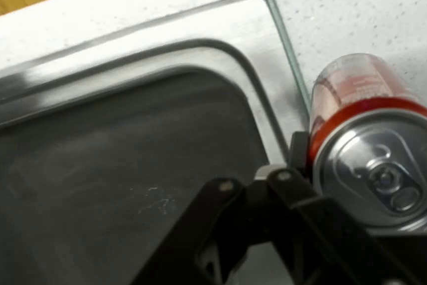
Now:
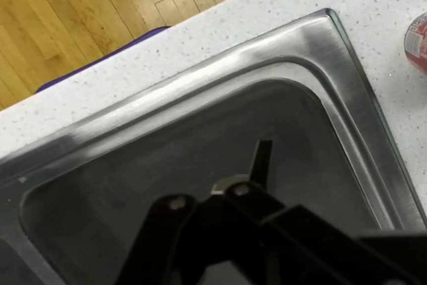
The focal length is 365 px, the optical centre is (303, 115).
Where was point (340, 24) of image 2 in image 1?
[277, 11]
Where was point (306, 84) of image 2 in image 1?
[232, 76]
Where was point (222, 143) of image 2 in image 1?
[154, 140]
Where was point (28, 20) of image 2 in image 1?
out of view
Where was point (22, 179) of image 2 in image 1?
out of view
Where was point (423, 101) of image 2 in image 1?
hidden
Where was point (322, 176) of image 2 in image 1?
hidden
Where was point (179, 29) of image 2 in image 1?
out of view
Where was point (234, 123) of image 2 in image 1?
[169, 119]
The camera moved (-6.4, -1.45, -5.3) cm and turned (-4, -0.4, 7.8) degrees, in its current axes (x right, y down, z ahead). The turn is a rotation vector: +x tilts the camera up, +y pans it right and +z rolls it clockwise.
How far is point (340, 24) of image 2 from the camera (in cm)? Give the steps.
Same point in image 1: (277, 11)
Lens distortion: small
Without the rotation = (277, 11) rotated by (4, 0.4, -7.8) degrees = (263, -13)
Disparity in x = 263 - 340 = -77 px
Pixels from centre = 263 - 303 = -40 px
Depth = (focal length × move right - pixels from centre × move ahead) / disparity = (365 × (-6.4) - (-40) × (-5.3)) / (-77) = (-2336 - 212) / (-77) = -2548 / (-77) = 33.1 cm
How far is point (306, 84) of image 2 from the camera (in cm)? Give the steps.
Same point in image 1: (232, 76)
Lens distortion: small
Without the rotation = (232, 76) rotated by (4, 0.4, -7.8) degrees = (228, 60)
Disparity in x = 228 - 306 = -78 px
Pixels from centre = 228 - 303 = -75 px
Depth = (focal length × move right - pixels from centre × move ahead) / disparity = (365 × (-6.4) - (-75) × (-5.3)) / (-78) = (-2336 - 397.5) / (-78) = -2733.5 / (-78) = 35.0 cm
